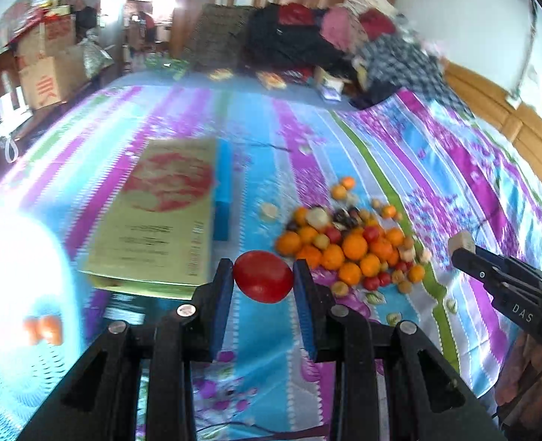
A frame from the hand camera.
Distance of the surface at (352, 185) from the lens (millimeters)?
523 millimeters
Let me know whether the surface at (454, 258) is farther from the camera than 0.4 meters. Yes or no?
no
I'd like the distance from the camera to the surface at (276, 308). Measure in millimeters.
297 millimeters
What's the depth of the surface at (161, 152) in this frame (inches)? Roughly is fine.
12 inches
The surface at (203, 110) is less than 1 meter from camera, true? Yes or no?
yes
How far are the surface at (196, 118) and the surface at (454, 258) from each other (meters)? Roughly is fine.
0.69 meters
